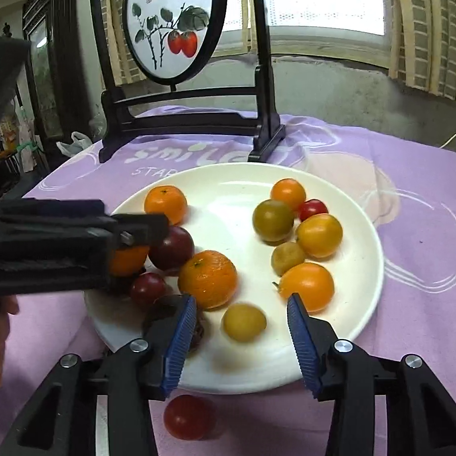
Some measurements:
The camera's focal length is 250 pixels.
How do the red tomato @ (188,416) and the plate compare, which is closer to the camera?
the red tomato
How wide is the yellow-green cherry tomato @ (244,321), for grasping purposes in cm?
3 cm
